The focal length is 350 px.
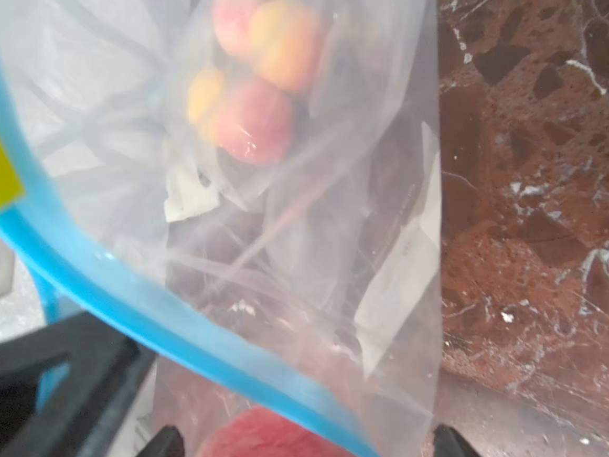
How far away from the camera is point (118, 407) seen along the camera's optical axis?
88mm

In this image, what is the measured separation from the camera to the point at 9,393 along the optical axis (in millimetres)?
104

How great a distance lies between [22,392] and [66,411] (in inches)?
1.63

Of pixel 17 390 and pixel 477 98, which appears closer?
pixel 17 390

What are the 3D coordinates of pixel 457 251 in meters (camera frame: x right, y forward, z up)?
(0.102, 0.236, -0.015)

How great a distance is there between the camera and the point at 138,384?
0.090m

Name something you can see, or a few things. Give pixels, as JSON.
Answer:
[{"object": "blue zipper strip", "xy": [193, 313]}]

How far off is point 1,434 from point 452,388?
0.229m

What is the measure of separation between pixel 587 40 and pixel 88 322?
26.3cm

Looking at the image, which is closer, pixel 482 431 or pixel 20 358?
pixel 20 358

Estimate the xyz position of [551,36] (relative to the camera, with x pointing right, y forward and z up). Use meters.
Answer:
(0.143, 0.208, 0.103)

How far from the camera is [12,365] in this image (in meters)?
0.091

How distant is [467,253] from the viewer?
0.231 metres

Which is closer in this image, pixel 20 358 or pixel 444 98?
pixel 20 358

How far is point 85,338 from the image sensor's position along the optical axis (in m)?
0.089

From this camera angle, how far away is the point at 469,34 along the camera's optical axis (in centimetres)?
24.2

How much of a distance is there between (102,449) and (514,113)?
0.251 metres

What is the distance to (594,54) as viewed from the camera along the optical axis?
193 mm
